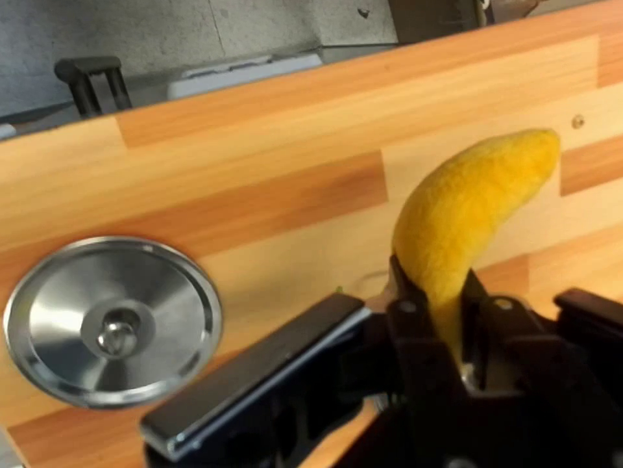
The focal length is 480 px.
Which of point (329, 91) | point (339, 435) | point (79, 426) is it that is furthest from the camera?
point (79, 426)

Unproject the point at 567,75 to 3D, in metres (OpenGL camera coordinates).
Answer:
(0.143, 0.089, -0.255)

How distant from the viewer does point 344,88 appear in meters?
0.23

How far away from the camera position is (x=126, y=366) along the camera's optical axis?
259 mm

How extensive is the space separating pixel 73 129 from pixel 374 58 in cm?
14.2

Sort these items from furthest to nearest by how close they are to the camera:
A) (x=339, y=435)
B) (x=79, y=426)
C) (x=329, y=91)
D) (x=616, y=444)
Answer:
(x=79, y=426) → (x=329, y=91) → (x=339, y=435) → (x=616, y=444)

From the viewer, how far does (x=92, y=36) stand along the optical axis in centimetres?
75.0

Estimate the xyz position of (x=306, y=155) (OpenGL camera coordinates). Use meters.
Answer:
(-0.002, 0.040, -0.242)

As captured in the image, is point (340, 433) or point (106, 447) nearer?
point (340, 433)

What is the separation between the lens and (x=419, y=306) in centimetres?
12.8

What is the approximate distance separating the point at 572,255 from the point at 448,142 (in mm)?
124

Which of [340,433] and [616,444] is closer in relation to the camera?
[616,444]

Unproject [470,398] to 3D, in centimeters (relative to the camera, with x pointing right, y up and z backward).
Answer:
(3.0, -3.1, -8.6)

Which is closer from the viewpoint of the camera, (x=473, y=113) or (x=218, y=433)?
(x=218, y=433)

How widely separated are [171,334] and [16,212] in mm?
91

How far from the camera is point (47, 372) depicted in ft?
0.82

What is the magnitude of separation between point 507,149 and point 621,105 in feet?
0.57

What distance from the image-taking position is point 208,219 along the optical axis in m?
0.24

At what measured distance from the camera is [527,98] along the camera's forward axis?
255 mm

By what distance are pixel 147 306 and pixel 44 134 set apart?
0.302 ft

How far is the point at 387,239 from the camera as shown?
10.53 inches

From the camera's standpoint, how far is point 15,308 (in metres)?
0.24
